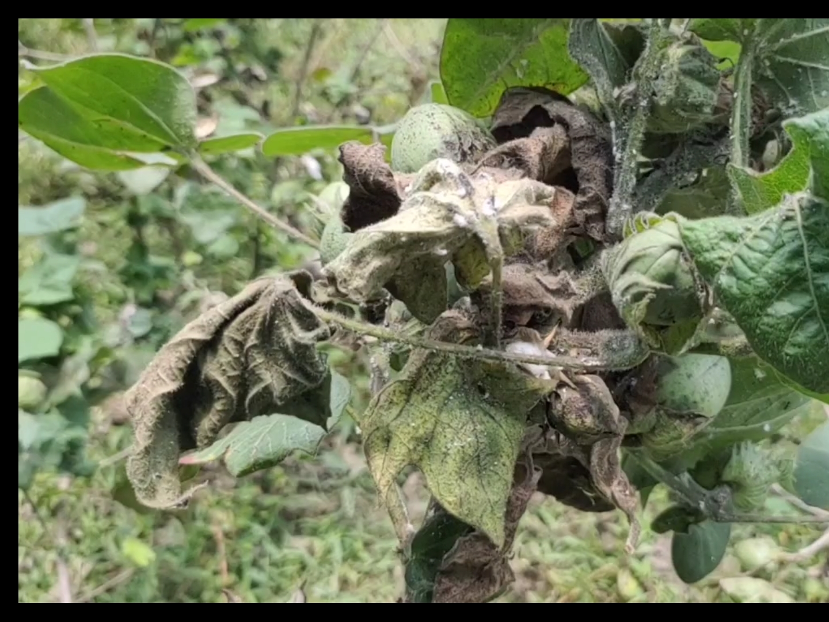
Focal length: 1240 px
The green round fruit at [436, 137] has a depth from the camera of 41.3 cm.
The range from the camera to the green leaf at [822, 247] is 34.9 cm.
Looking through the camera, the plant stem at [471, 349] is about 38.2 cm away.
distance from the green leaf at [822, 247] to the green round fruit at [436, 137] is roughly 13.6 cm
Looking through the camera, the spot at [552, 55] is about 48.0 cm away.
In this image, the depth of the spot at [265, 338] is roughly 41.2 cm.
